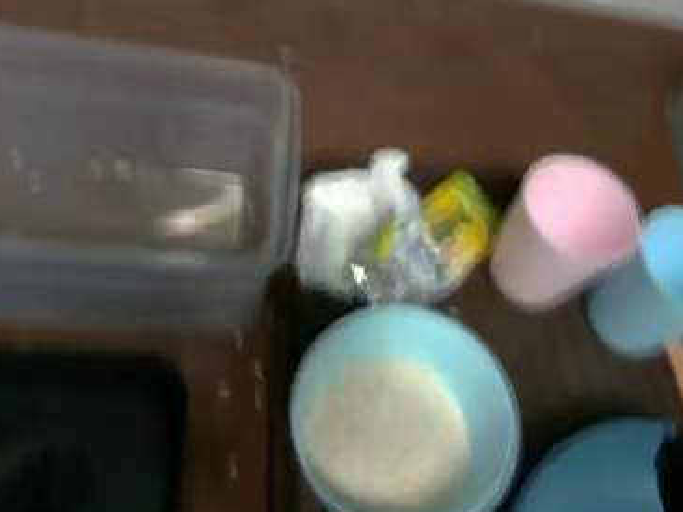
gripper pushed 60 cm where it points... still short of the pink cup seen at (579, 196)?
no
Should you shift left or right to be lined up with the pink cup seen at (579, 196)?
right
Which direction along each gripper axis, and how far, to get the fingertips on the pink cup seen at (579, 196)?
12.8 cm right, 7.1 cm down, 29.0 cm forward
